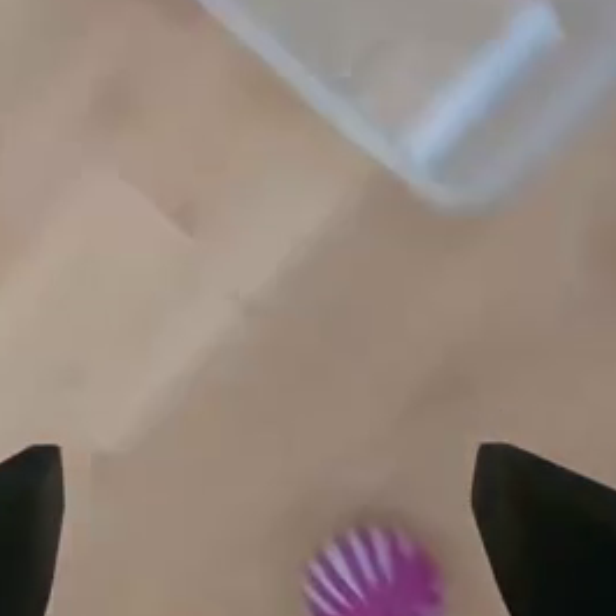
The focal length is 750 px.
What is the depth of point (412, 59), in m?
0.317
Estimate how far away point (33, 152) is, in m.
0.346
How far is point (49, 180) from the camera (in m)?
0.345
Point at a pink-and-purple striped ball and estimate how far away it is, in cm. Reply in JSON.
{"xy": [375, 589], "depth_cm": 31.0}
